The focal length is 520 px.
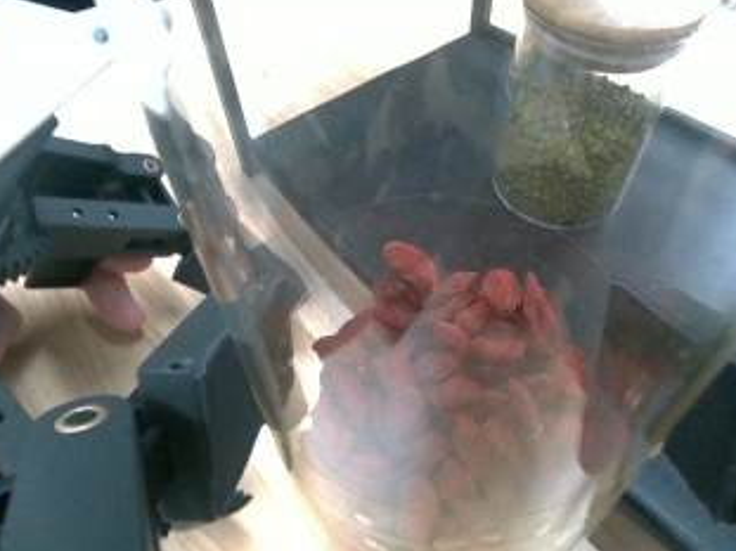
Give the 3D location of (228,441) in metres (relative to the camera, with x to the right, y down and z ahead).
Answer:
(-0.020, 0.024, 0.077)

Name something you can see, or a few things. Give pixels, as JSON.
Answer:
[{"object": "held jar", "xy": [583, 131]}]

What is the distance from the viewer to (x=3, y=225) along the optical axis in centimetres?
14.1

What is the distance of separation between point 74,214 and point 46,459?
4.76 inches

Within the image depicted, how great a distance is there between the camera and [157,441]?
0.07m

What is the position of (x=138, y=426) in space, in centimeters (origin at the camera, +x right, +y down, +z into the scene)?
(-2.8, 1.8, 6.4)

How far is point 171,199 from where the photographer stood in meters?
0.19

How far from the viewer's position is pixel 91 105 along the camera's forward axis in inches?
12.65

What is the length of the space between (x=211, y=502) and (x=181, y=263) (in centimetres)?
12.4

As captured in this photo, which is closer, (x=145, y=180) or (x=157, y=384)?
(x=157, y=384)

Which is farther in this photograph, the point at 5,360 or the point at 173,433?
the point at 5,360

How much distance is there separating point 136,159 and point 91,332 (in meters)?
0.08

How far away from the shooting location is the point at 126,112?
31.6 cm

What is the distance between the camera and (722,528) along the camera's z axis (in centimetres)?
13.5

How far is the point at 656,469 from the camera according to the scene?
14.9cm

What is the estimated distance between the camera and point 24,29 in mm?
105

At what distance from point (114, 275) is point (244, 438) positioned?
0.14 m

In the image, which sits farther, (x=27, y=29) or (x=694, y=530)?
(x=694, y=530)
